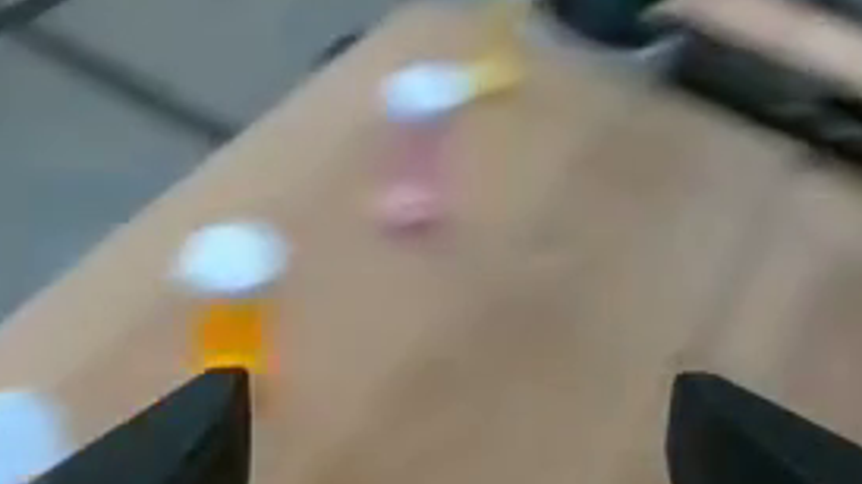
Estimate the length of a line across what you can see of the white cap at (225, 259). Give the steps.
Physical size ≈ 3.0 cm
Endpoints: (177, 259), (284, 259)
Size in pixels = 284 - 177 = 107 px
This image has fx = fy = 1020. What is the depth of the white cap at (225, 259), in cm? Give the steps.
Distance from the camera = focal length · physical size / size in pixels = 1020 · 3.0 / 107 = 28.6 cm
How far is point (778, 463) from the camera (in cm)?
8.4
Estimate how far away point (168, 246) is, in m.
0.373
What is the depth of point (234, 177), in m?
0.404
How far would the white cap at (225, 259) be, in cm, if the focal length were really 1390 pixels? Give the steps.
Distance from the camera = focal length · physical size / size in pixels = 1390 · 3.0 / 107 = 39.0 cm
